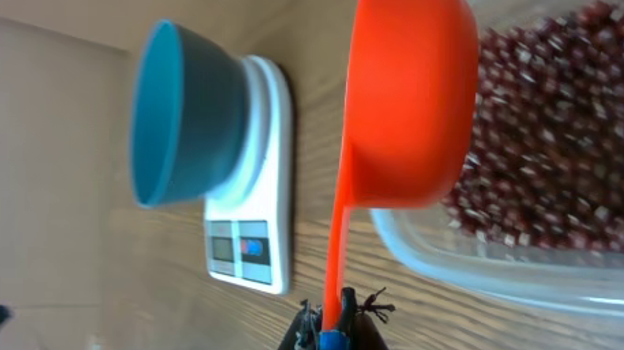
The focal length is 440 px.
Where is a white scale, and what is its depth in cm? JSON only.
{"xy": [248, 236], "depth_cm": 40.2}
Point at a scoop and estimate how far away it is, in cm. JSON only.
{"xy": [412, 66], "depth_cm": 9.9}
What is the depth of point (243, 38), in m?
0.511
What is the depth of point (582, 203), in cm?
16.5
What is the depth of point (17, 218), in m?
0.954
